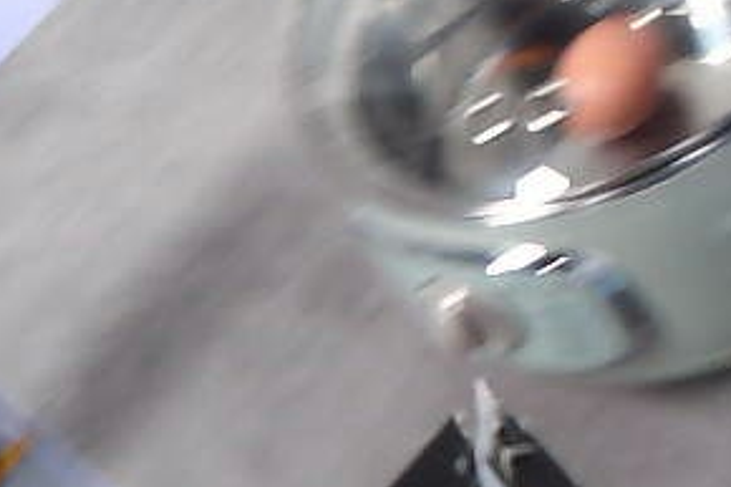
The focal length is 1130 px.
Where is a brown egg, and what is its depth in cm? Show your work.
Location: (611, 64)
Edge pixels: (602, 20), (624, 134)
Size in pixels = sqrt((624 - 602)^2 + (134 - 20)^2) = 116 px
Actual size: about 4.8 cm
Distance from the camera = focal length * actual size / size in pixels = 1130 * 4.8 / 116 = 46.8 cm
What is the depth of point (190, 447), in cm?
56.1
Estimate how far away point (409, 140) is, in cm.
47.2
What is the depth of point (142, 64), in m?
0.791
